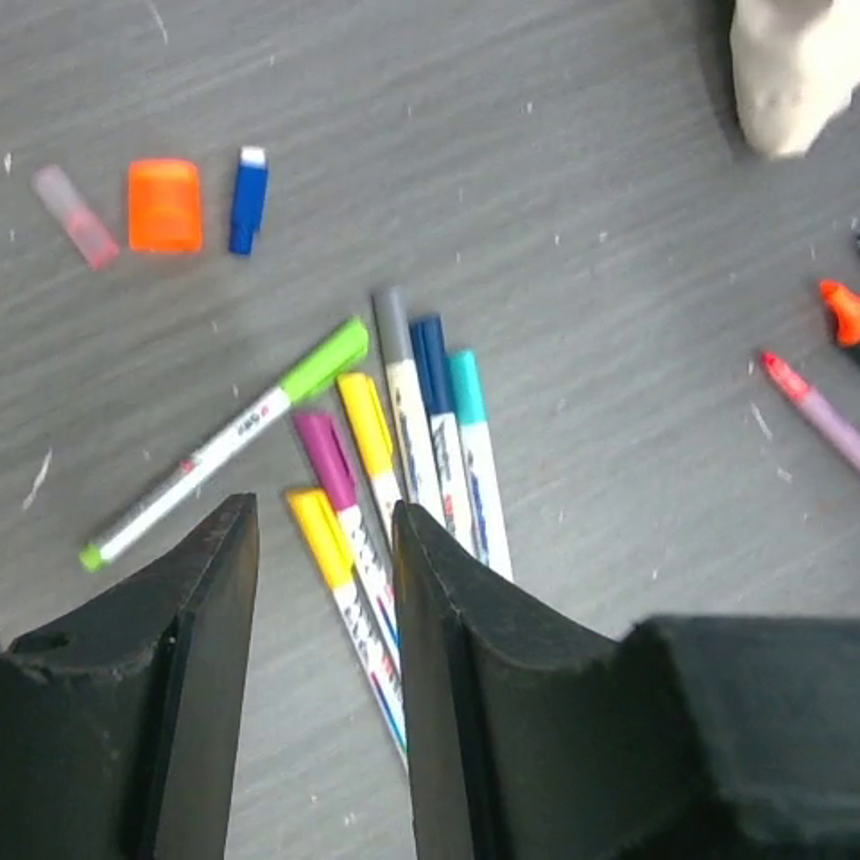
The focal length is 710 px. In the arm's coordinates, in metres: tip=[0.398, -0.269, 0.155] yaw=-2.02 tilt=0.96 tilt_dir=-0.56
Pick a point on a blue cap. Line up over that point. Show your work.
Blue cap: pixel (464, 368)
Spot straight below the gripper: (274, 496)
Error right in the picture: about 0.075 m
Error up in the picture: about 0.052 m
Picture right, in the arm's axes = (cos(yaw), sin(yaw)) = (cos(-2.02), sin(-2.02)) = (-0.434, -0.901)
Picture up, in the arm's axes = (-sin(yaw), cos(yaw)) = (0.901, -0.434)
Move = error right * picture right + error up * picture up = 0.075 * (-0.434, -0.901) + 0.052 * (0.901, -0.434) = (0.014, -0.090) m
Goal = tip + move = (0.398, -0.269) + (0.014, -0.090) = (0.412, -0.359) m
Distance to move = sqrt(0.014^2 + (-0.090)^2) = 0.091 m
Lined up before moving (within 0.02 m)? 0.091 >= 0.02, so no
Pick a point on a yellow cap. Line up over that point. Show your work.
Yellow cap: pixel (309, 506)
Spot straight below the gripper: (274, 496)
Error right in the picture: about 0.012 m
Error up in the picture: about -0.004 m
Picture right, in the arm's axes = (cos(yaw), sin(yaw)) = (cos(-2.02), sin(-2.02)) = (-0.434, -0.901)
Picture up, in the arm's axes = (-sin(yaw), cos(yaw)) = (0.901, -0.434)
Move = error right * picture right + error up * picture up = 0.012 * (-0.434, -0.901) + (-0.004) * (0.901, -0.434) = (-0.009, -0.009) m
Goal = tip + move = (0.398, -0.269) + (-0.009, -0.009) = (0.389, -0.278) m
Distance to move = sqrt((-0.009)^2 + (-0.009)^2) = 0.013 m
Lined up before moving (within 0.02 m)? 0.013 < 0.02, so yes
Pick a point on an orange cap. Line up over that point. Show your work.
Orange cap: pixel (165, 223)
Spot straight below the gripper: (274, 496)
Error right in the picture: about -0.044 m
Error up in the picture: about 0.102 m
Picture right, in the arm's axes = (cos(yaw), sin(yaw)) = (cos(-2.02), sin(-2.02)) = (-0.434, -0.901)
Picture up, in the arm's axes = (-sin(yaw), cos(yaw)) = (0.901, -0.434)
Move = error right * picture right + error up * picture up = -0.044 * (-0.434, -0.901) + 0.102 * (0.901, -0.434) = (0.111, -0.005) m
Goal = tip + move = (0.398, -0.269) + (0.111, -0.005) = (0.509, -0.274) m
Distance to move = sqrt(0.111^2 + (-0.005)^2) = 0.111 m
Lined up before moving (within 0.02 m)? 0.111 >= 0.02, so no
